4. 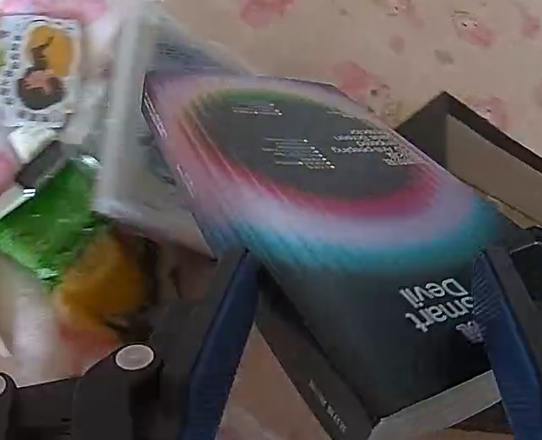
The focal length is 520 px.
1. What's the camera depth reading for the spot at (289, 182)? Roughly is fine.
~156 mm
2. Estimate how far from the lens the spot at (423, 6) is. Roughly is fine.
~620 mm
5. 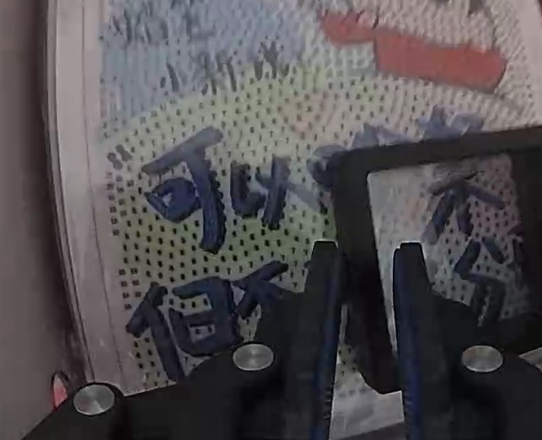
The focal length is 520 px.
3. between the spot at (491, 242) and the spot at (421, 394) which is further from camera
The spot at (491, 242)
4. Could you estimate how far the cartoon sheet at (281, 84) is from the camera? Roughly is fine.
~147 mm
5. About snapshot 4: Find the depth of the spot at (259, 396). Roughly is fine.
~331 mm
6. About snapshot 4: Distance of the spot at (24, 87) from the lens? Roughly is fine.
~306 mm
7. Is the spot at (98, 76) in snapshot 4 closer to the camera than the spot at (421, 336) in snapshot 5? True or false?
False
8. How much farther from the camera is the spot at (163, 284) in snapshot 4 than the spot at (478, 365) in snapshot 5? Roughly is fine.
231 mm
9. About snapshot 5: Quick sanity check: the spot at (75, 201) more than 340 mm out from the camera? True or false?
False
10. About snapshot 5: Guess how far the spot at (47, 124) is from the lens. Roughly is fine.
~142 mm
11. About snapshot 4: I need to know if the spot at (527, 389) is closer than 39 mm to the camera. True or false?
False
